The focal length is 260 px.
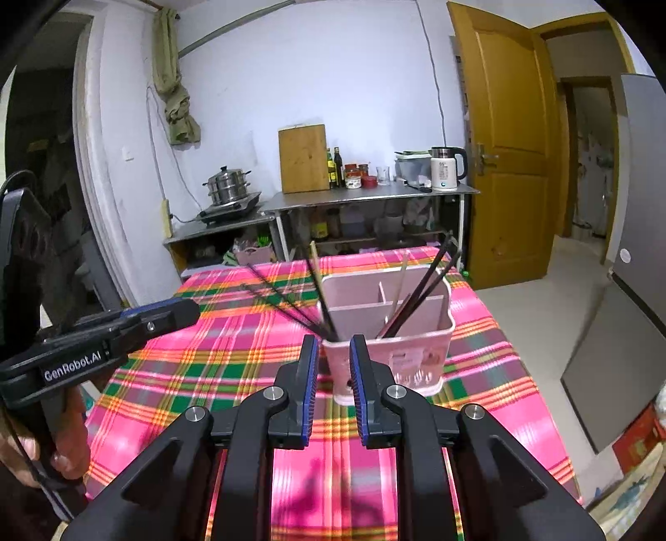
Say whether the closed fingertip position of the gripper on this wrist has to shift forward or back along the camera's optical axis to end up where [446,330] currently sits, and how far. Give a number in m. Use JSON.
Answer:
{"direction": "forward", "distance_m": 0.123}

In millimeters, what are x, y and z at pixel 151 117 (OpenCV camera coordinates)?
(-1144, -1034, 1071)

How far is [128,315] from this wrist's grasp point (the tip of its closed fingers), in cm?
14.2

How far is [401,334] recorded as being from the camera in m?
0.308

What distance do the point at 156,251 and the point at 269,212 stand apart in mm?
735

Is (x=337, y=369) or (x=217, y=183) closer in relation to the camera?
(x=337, y=369)

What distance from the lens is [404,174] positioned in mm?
1467

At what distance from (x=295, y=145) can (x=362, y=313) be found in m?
1.526

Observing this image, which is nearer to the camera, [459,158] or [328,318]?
[328,318]

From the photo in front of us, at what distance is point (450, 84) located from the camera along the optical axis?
4.059 feet

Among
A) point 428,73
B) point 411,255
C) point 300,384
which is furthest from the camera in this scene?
point 428,73

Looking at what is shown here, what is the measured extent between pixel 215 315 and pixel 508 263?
5.927 ft

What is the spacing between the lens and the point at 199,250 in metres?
1.515

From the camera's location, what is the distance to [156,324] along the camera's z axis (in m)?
0.128

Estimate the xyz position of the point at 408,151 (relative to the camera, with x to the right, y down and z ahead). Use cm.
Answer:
(46.3, -77.4, 136.2)

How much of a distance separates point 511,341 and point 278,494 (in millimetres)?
1444

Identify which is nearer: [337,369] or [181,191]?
[337,369]

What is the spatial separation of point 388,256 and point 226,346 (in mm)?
462

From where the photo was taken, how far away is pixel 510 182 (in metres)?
1.224

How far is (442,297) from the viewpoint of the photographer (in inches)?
11.22

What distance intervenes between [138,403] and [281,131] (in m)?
1.658

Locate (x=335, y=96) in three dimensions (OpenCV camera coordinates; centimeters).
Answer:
(2.5, -119.8, 136.1)

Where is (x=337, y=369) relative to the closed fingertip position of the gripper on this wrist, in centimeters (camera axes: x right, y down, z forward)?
(0.6, 6.6, 15.3)

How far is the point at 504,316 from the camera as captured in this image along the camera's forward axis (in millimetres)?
1332

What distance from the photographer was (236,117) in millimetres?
1414

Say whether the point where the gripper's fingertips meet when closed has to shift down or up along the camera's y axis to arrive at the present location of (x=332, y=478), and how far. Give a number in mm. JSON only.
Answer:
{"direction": "down", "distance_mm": 182}

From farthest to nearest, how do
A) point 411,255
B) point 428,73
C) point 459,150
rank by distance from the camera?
point 428,73, point 459,150, point 411,255
